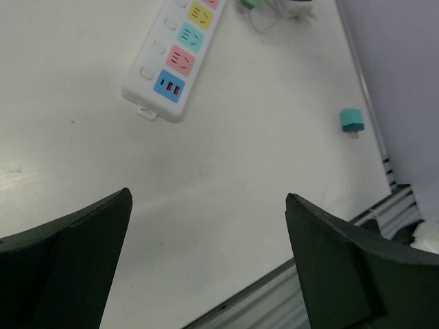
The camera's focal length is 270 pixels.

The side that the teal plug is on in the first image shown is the right.
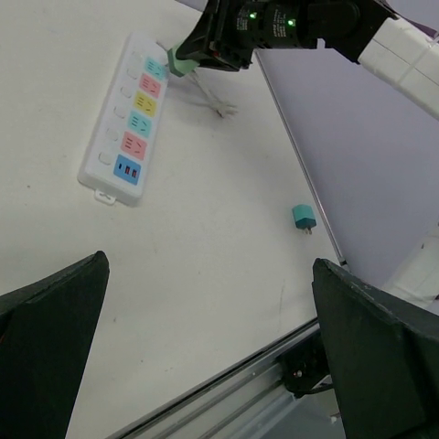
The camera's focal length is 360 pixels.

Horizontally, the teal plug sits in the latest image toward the right.
